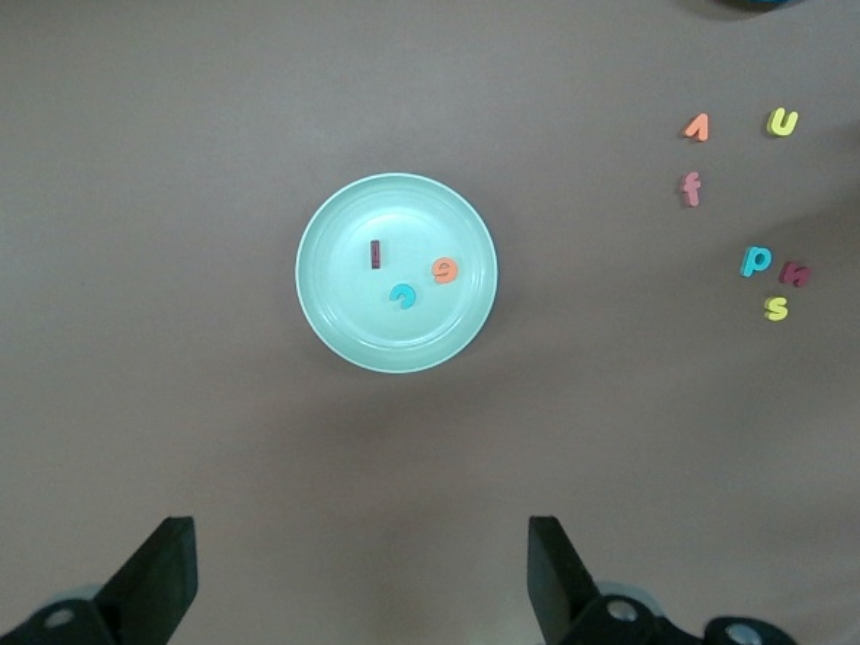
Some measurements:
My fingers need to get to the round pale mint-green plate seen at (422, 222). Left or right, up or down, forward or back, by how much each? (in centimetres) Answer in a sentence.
From the current fingertip position, the round pale mint-green plate seen at (422, 222) is reached by moving 3.2 centimetres to the right, 11.9 centimetres up and 40.9 centimetres forward.
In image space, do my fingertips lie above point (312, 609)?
Yes.
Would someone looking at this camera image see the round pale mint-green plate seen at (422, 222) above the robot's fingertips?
Yes.
